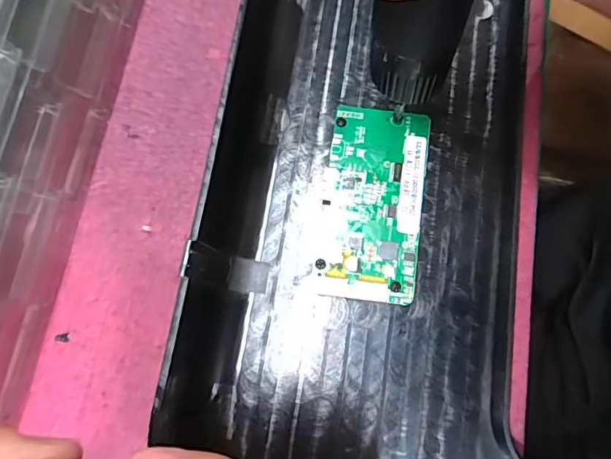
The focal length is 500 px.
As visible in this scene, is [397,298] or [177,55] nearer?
[397,298]

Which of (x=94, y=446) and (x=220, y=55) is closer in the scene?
(x=94, y=446)

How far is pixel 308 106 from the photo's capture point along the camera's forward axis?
0.837 ft

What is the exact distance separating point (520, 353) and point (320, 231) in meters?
0.111

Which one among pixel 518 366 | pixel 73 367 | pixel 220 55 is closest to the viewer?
pixel 518 366

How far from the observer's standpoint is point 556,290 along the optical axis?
0.402 metres

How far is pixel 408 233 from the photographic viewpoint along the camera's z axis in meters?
0.235

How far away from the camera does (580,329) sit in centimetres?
38.4

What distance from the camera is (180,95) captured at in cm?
27.6

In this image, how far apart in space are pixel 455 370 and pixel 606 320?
0.233 meters

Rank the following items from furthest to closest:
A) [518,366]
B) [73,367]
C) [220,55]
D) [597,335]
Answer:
1. [597,335]
2. [220,55]
3. [73,367]
4. [518,366]

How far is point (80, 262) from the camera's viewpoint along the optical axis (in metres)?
0.261

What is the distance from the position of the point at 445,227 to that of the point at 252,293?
9.8cm

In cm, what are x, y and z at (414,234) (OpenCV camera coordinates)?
(5.3, 0.2, 23.4)

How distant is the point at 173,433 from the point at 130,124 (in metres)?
0.154

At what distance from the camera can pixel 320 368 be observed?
23.2 cm

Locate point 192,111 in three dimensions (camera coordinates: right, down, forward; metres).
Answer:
(-0.058, -0.063, 0.273)

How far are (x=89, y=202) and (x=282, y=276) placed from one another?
105 mm

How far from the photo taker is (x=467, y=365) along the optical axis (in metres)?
0.224

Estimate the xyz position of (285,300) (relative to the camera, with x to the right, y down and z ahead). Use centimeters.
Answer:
(-0.8, 3.3, 24.0)

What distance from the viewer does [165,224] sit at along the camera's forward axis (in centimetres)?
26.0

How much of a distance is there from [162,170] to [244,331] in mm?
93

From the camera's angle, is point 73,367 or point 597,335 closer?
point 73,367
